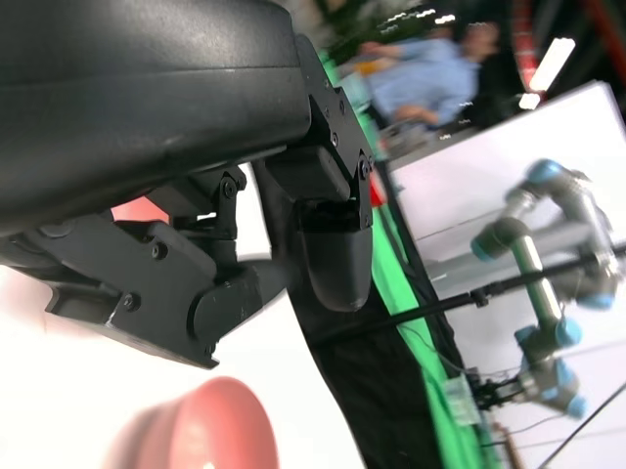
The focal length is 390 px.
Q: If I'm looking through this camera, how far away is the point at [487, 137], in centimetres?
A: 205.2 centimetres
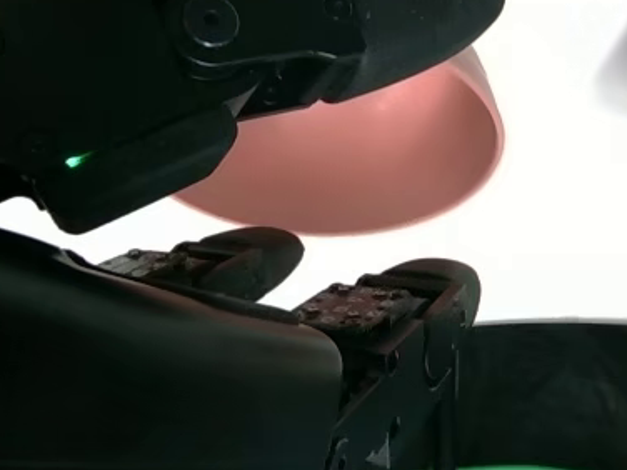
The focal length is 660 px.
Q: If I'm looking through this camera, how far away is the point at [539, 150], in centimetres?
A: 32.3 centimetres
